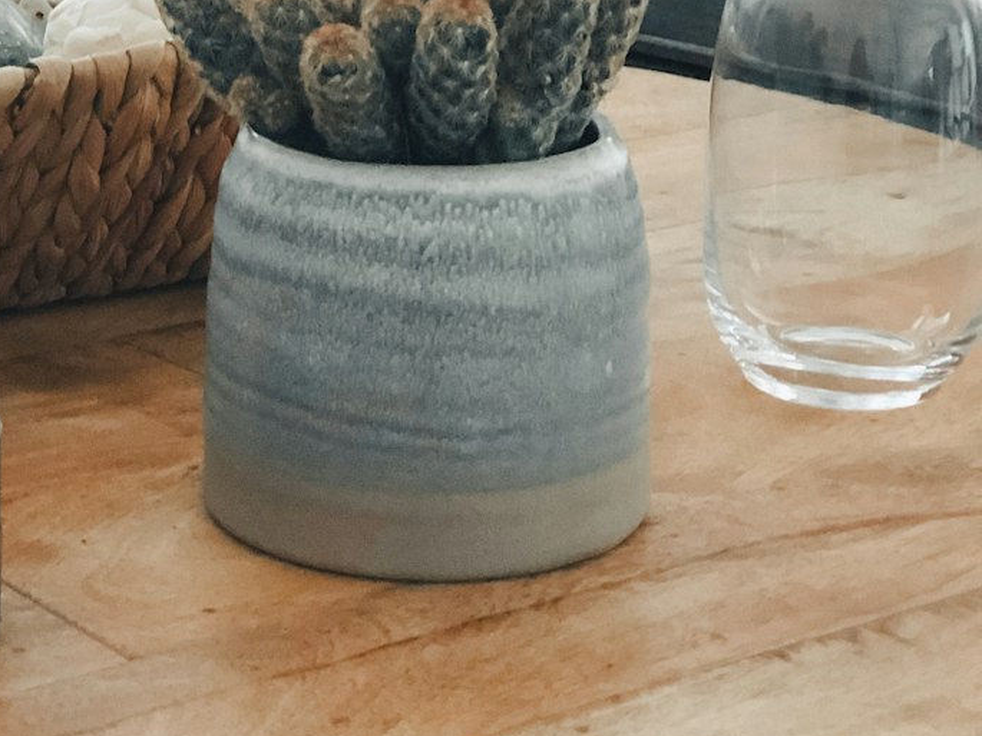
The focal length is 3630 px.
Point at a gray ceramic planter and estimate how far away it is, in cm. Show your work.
Pixel: (426, 359)
Endpoints: (208, 352), (648, 370)
Size in the image = √((648 − 208)² + (370 − 352)²) = 440 px
Actual size ≈ 12.9 cm
Distance = focal length × actual size ÷ size in the image = 3630 × 12.9 ÷ 440 = 106.4 cm
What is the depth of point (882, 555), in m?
1.086
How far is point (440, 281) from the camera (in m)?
1.050
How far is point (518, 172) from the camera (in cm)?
105.7
